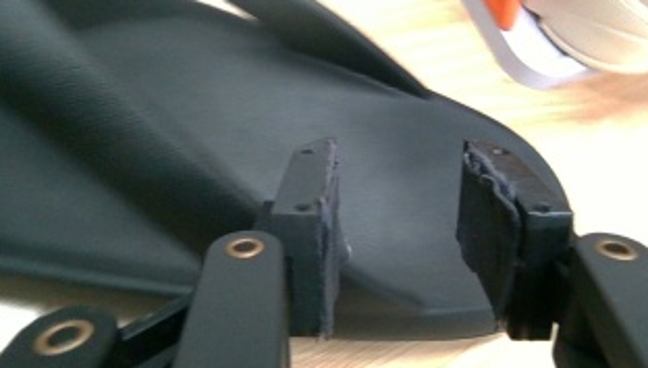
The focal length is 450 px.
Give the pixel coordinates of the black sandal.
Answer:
(121,161)

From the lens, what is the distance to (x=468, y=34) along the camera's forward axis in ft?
0.74

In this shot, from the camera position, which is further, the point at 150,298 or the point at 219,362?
the point at 150,298

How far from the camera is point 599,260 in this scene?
0.07 metres

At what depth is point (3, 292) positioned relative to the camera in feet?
0.43

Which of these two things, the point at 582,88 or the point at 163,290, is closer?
the point at 163,290

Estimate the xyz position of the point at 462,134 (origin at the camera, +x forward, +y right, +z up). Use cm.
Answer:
(19.5, 6.1, 2.2)

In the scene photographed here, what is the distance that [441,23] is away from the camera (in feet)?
0.73

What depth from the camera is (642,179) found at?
217mm

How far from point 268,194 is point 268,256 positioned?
0.323ft

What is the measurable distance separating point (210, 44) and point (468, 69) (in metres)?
0.12

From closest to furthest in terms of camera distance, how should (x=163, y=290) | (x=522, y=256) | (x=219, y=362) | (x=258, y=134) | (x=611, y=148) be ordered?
(x=219, y=362), (x=522, y=256), (x=163, y=290), (x=258, y=134), (x=611, y=148)

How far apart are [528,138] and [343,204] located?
10.3 centimetres

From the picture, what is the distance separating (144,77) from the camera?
6.83 inches

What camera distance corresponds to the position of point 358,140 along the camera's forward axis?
0.601 feet

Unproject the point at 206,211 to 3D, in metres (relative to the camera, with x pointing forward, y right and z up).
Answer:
(0.113, -0.028, -0.006)

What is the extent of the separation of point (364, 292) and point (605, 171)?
156 mm

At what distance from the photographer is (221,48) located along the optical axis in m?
0.18
